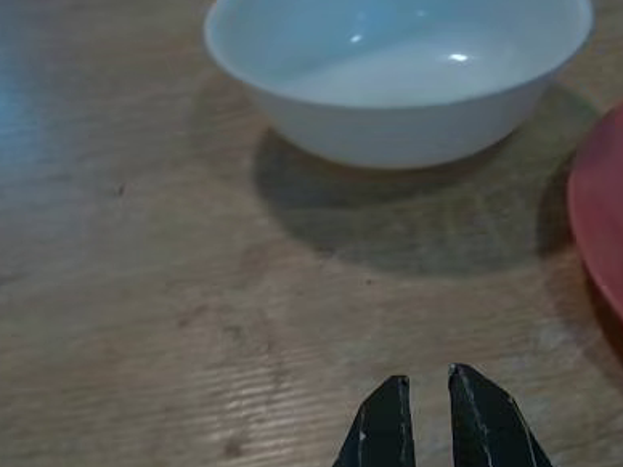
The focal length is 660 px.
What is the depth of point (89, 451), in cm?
18.4
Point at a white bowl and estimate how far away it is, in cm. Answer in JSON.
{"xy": [394, 53], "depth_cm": 31.3}
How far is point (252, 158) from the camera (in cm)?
27.9
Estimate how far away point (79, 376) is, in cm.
20.4
